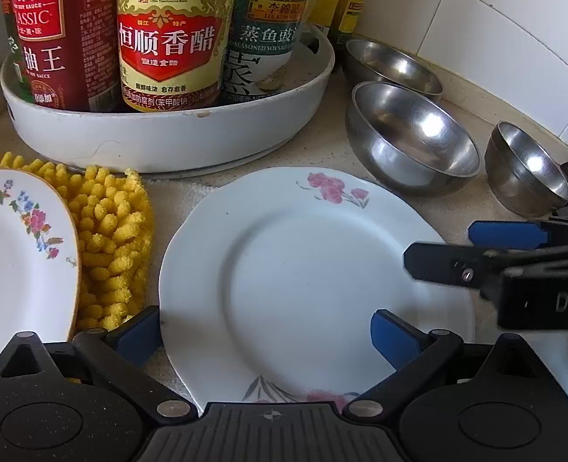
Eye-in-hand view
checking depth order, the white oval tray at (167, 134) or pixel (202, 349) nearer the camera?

pixel (202, 349)

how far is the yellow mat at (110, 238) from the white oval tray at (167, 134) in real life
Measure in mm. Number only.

64

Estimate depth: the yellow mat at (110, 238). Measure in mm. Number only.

149

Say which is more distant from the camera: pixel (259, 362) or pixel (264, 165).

pixel (264, 165)

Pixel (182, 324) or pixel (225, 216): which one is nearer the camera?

pixel (182, 324)

